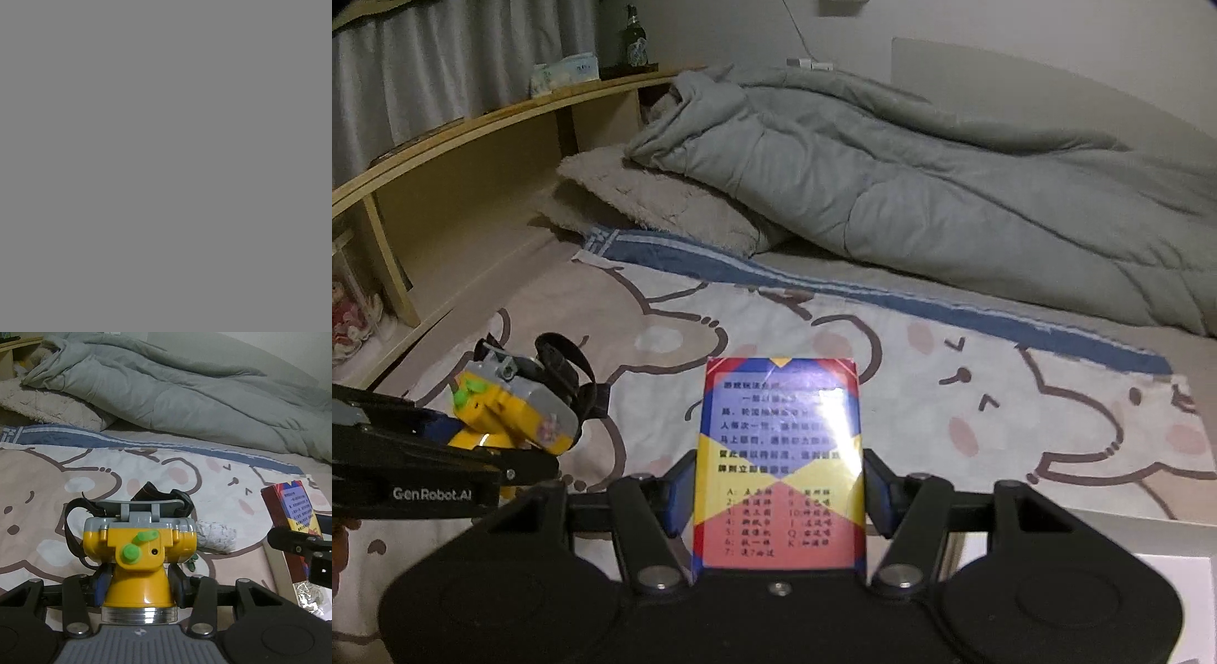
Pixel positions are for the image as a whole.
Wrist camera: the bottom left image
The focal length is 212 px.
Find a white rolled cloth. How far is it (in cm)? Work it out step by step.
Pixel: (215, 540)
Opposite edges: (214, 550), (217, 522)
Apparent size = sqrt((217 - 214)^2 + (550 - 522)^2) = 28 px
Physical size: about 4.7 cm
Depth = focal length * physical size / apparent size = 212 * 4.7 / 28 = 35.6 cm
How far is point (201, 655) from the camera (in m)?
0.049
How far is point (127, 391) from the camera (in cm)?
53.7
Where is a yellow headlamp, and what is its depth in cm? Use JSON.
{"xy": [140, 551], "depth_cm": 11.1}
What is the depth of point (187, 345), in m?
0.794
